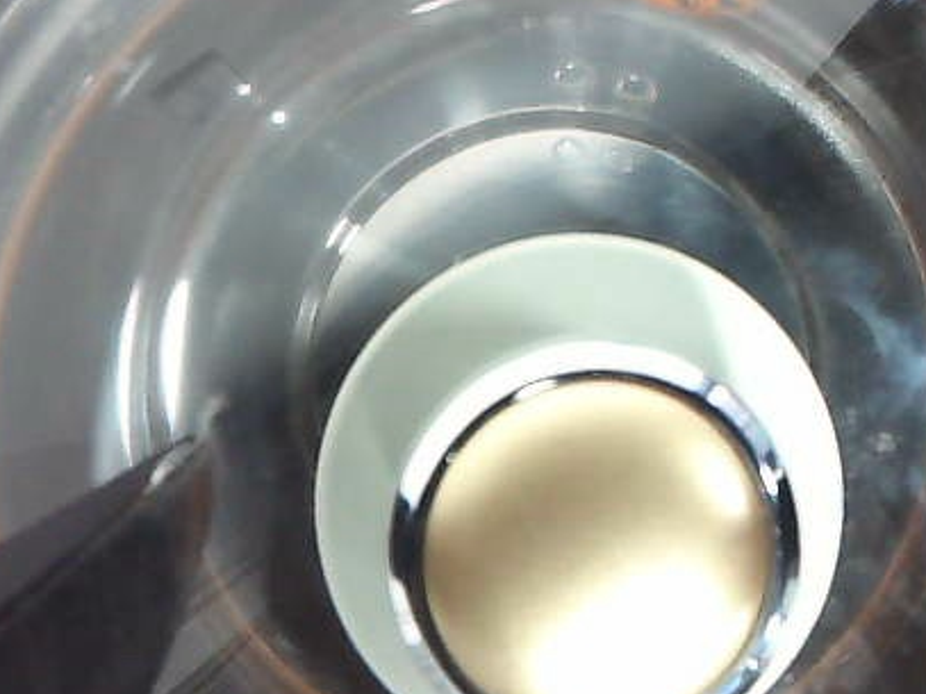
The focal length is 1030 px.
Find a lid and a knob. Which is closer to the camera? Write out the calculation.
Lid: at (513, 121), depth ≈ 26.7 cm
Knob: at (594, 556), depth ≈ 11.1 cm
Depths: 11.1 < 26.7
Answer: knob
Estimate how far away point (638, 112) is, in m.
0.265
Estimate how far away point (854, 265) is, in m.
0.264
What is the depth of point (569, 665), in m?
0.111
